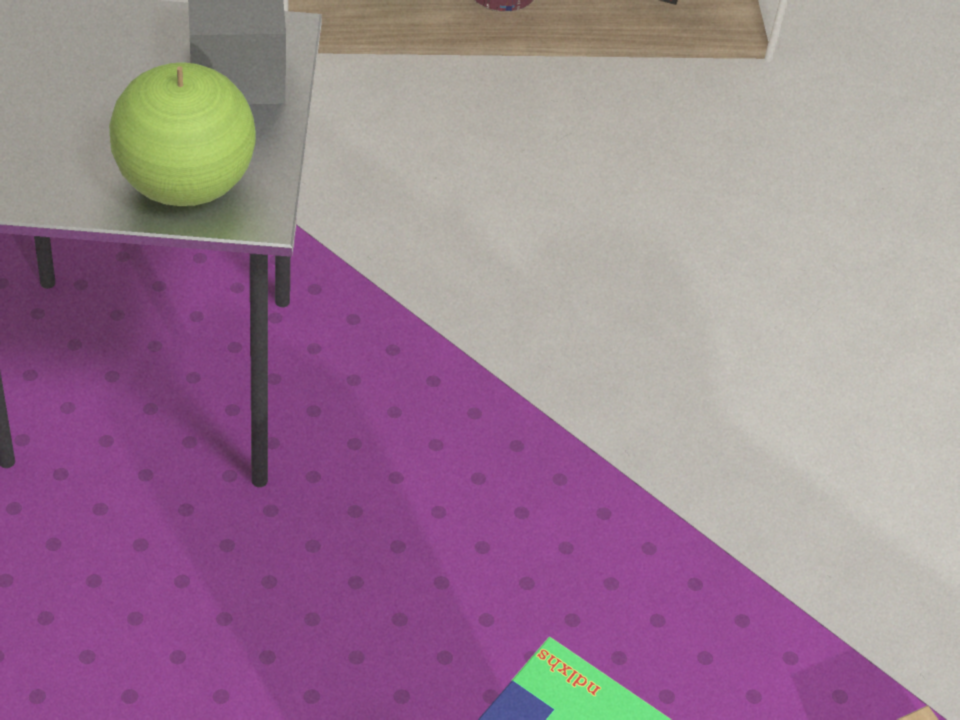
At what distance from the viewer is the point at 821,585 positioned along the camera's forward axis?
74.16 inches

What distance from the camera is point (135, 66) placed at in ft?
3.20

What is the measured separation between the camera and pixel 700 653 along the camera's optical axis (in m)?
1.03

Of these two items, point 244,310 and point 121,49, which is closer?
point 121,49

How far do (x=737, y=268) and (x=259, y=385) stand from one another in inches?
47.09

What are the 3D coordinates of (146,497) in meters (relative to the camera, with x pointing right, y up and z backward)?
(-0.179, -0.074, -1.067)

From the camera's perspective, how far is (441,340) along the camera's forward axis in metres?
1.15

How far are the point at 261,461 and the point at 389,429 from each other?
85 mm

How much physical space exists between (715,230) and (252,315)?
126.0cm

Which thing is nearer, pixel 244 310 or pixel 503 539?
pixel 503 539

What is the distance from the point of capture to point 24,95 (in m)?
0.96

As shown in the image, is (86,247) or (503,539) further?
(86,247)

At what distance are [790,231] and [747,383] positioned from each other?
228 millimetres

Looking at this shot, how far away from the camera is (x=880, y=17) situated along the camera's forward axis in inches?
95.14

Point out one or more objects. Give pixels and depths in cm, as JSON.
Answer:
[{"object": "block", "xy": [242, 44], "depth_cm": 93.4}]

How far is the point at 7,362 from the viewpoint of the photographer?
1117 mm

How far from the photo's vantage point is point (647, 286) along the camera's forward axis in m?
2.11

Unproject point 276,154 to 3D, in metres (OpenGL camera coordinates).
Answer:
(-0.097, 0.098, -0.945)
